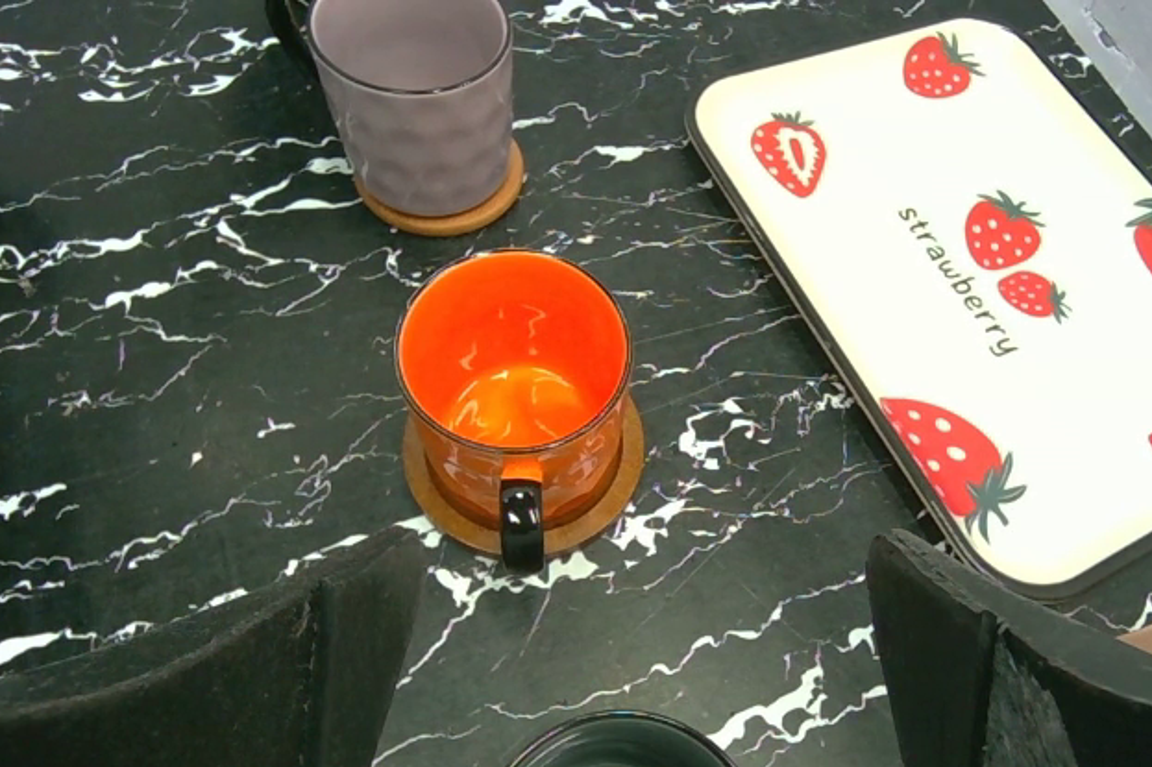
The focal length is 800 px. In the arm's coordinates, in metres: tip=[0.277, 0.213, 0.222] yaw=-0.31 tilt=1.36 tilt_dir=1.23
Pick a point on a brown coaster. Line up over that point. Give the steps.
Brown coaster: at (433, 226)
Going straight down, the gripper lands at: (594, 725)
Gap right in the picture ≈ -0.093 m
Gap up in the picture ≈ 0.245 m
Picture right, in the arm's axes = (cos(yaw), sin(yaw)) = (cos(-0.31), sin(-0.31)) = (0.952, -0.305)
Picture up, in the arm's axes = (-sin(yaw), cos(yaw)) = (0.305, 0.952)
Move = gap right * picture right + gap up * picture up = -0.093 * (0.952, -0.305) + 0.245 * (0.305, 0.952) = (-0.014, 0.262) m
Goal = tip + move = (0.277, 0.213) + (-0.014, 0.262) = (0.263, 0.475) m
Distance to move = sqrt((-0.014)^2 + 0.262^2) = 0.262 m
Lined up before moving (within 0.02 m)? 0.262 >= 0.02, so no
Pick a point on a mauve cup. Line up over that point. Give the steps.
Mauve cup: at (411, 56)
Going straight down, the gripper lands at: (594, 725)
Gap right in the picture ≈ -0.100 m
Gap up in the picture ≈ 0.287 m
Picture right, in the arm's axes = (cos(yaw), sin(yaw)) = (cos(-0.31), sin(-0.31)) = (0.952, -0.305)
Picture up, in the arm's axes = (-sin(yaw), cos(yaw)) = (0.305, 0.952)
Move = gap right * picture right + gap up * picture up = -0.100 * (0.952, -0.305) + 0.287 * (0.305, 0.952) = (-0.008, 0.304) m
Goal = tip + move = (0.277, 0.213) + (-0.008, 0.304) = (0.269, 0.517) m
Distance to move = sqrt((-0.008)^2 + 0.304^2) = 0.304 m
Lined up before moving (within 0.02 m)? 0.304 >= 0.02, so no
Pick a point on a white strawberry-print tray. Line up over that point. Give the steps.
White strawberry-print tray: at (1058, 350)
Going straight down, the gripper lands at: (594, 725)
Gap right in the picture ≈ 0.249 m
Gap up in the picture ≈ 0.199 m
Picture right, in the arm's axes = (cos(yaw), sin(yaw)) = (cos(-0.31), sin(-0.31)) = (0.952, -0.305)
Picture up, in the arm's axes = (-sin(yaw), cos(yaw)) = (0.305, 0.952)
Move = gap right * picture right + gap up * picture up = 0.249 * (0.952, -0.305) + 0.199 * (0.305, 0.952) = (0.298, 0.114) m
Goal = tip + move = (0.277, 0.213) + (0.298, 0.114) = (0.575, 0.327) m
Distance to move = sqrt(0.298^2 + 0.114^2) = 0.319 m
Lined up before moving (within 0.02 m)? 0.319 >= 0.02, so no
